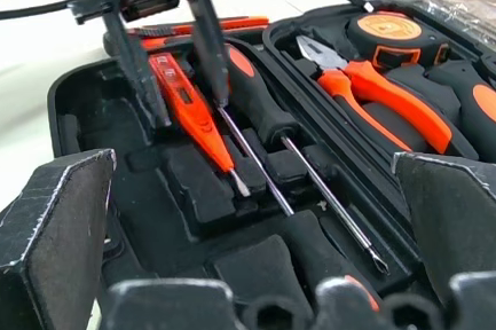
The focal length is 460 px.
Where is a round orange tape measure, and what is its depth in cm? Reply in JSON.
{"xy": [388, 39], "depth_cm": 31.6}
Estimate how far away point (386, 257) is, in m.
0.210
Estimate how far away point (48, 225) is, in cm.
6.4
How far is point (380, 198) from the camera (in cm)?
22.2
